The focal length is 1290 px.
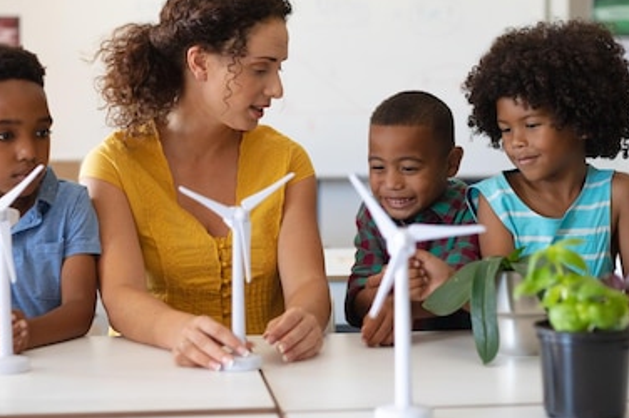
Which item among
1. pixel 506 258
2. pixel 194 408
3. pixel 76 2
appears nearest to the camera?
pixel 194 408

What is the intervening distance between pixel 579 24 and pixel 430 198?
452 mm

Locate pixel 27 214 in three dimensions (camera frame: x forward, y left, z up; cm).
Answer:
(202, 44, -1)

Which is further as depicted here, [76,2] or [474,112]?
[76,2]

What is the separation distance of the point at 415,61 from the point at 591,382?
3.83m

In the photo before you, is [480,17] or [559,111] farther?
[480,17]

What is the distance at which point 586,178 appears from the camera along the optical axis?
221 centimetres

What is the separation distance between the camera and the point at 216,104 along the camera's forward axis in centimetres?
217

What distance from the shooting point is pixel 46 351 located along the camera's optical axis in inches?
70.9

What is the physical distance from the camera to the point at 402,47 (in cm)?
507

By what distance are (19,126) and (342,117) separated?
3056mm

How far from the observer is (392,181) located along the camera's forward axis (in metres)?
2.30

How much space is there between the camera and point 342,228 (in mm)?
5215

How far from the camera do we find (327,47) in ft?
16.6

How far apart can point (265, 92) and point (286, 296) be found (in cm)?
34

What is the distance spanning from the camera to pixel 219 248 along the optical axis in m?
2.15

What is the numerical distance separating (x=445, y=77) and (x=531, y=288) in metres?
3.79

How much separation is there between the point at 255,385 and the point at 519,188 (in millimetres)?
830

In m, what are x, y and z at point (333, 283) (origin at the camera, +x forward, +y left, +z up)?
(3.29, -0.05, -0.19)

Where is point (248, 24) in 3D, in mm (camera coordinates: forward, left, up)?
(2176, 112, 312)

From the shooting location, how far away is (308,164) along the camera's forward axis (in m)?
2.28

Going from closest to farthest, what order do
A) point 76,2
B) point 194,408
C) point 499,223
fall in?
point 194,408 → point 499,223 → point 76,2

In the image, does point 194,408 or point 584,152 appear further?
point 584,152
